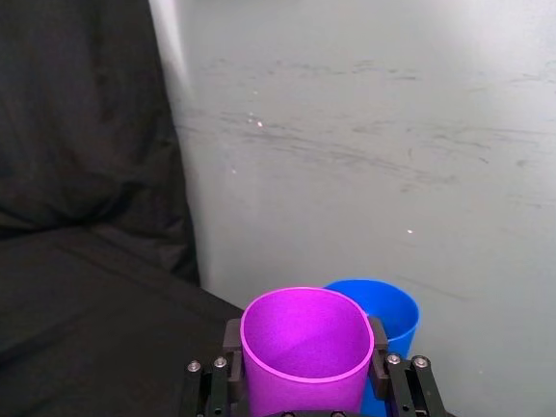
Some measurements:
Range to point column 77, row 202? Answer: Approximately 0.711 meters
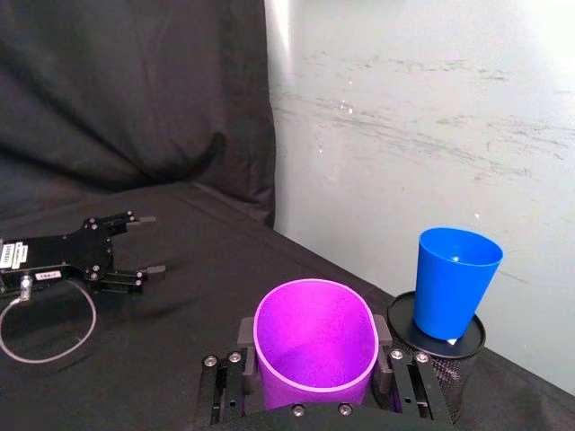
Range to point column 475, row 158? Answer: Approximately 0.616 meters
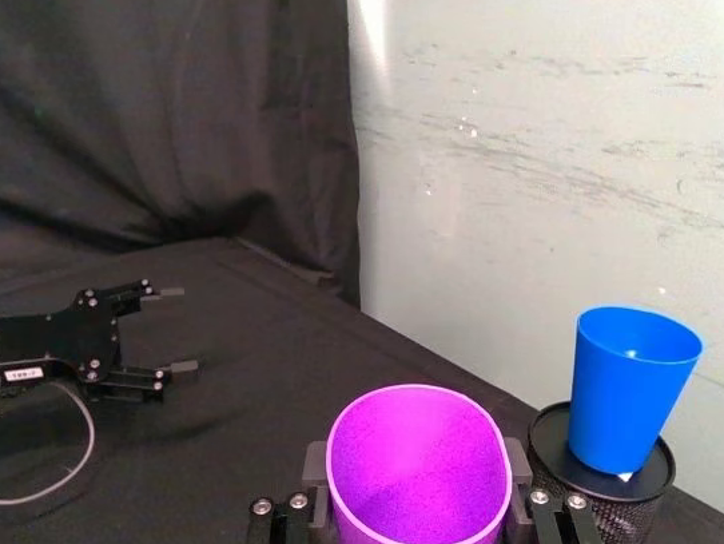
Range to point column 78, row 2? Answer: Approximately 0.635 meters
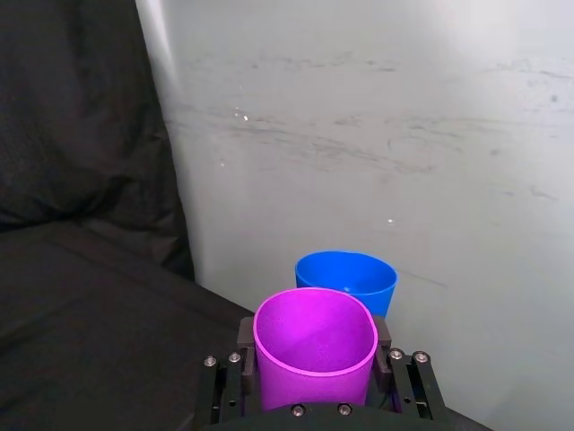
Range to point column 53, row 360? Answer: Approximately 0.390 meters
